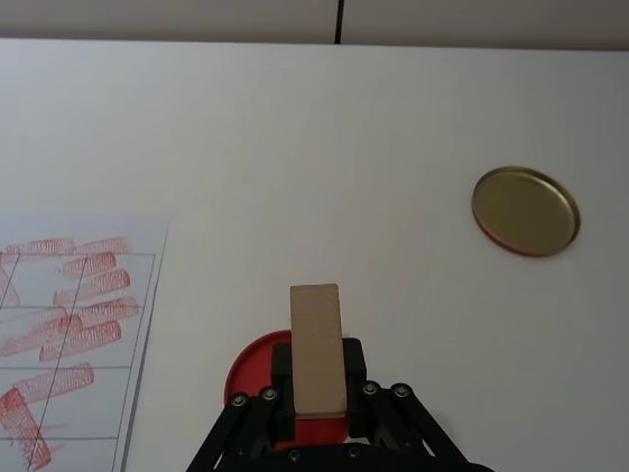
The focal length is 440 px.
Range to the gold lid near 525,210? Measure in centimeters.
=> 28.0 centimeters.
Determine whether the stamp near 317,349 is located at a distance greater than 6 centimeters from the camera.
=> Yes.
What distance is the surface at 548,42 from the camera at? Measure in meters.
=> 0.377 meters.
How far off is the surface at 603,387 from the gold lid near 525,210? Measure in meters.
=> 0.109 meters.
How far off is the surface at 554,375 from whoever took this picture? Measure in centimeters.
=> 23.2 centimeters.
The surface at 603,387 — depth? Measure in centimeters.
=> 23.0 centimeters.
